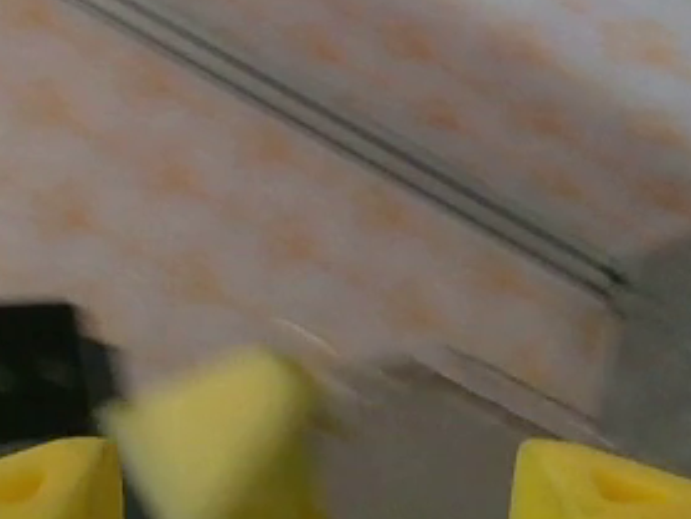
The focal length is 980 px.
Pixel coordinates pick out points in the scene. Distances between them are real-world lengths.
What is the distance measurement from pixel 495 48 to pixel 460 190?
8.18 inches

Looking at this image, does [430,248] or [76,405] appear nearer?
[76,405]

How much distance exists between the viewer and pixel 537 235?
0.93 metres

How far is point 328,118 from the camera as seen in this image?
88.5 centimetres

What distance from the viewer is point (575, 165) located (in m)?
0.83

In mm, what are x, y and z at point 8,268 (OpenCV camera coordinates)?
(-271, 6, 784)

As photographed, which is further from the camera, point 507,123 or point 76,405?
point 507,123

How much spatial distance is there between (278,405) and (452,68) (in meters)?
0.61

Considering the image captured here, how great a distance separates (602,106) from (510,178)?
0.16m

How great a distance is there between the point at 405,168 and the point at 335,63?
0.13 metres

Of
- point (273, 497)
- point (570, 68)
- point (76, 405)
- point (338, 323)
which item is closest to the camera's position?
point (273, 497)

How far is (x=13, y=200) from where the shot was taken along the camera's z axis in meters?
0.80

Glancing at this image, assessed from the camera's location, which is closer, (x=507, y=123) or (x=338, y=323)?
(x=507, y=123)

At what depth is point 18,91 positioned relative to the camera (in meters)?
0.82

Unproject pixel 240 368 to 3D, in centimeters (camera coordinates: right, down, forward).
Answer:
(-2.2, 2.2, 20.4)

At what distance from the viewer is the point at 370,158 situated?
2.938 feet

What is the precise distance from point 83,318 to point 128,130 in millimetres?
585

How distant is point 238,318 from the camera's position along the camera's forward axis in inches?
33.01

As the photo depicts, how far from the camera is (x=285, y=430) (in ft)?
0.64

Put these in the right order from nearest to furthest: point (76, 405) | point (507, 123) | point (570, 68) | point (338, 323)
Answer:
point (76, 405)
point (570, 68)
point (507, 123)
point (338, 323)

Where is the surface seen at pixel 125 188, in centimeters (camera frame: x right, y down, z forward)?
(-18.8, -6.1, 83.1)

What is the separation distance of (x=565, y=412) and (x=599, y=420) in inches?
4.00

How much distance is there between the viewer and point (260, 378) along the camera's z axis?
20.1 centimetres
